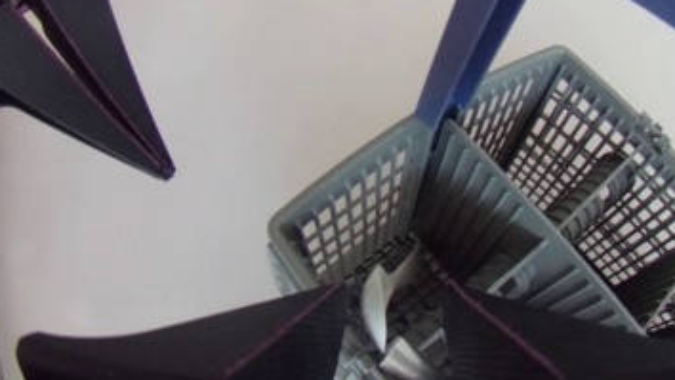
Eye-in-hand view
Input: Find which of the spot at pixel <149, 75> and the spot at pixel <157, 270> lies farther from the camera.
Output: spot at pixel <149, 75>
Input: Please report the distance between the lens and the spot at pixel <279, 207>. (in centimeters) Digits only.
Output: 26.9
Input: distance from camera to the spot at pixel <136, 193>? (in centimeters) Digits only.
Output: 27.6
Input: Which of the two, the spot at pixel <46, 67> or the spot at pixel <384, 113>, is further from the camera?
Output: spot at pixel <384, 113>
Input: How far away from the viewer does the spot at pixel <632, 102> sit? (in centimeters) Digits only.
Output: 30.1
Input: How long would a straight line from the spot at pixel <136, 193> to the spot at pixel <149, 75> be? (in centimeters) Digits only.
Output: 10.8
